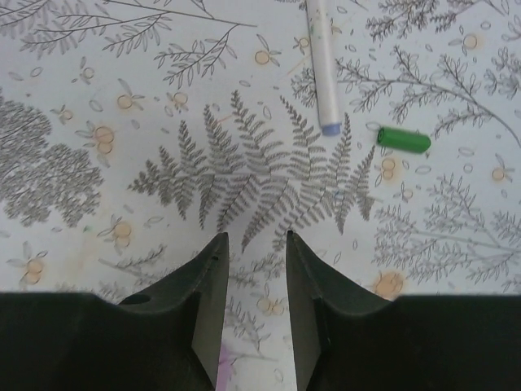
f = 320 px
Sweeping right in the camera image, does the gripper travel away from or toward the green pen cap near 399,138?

toward

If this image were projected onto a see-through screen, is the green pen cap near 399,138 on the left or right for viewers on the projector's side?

right

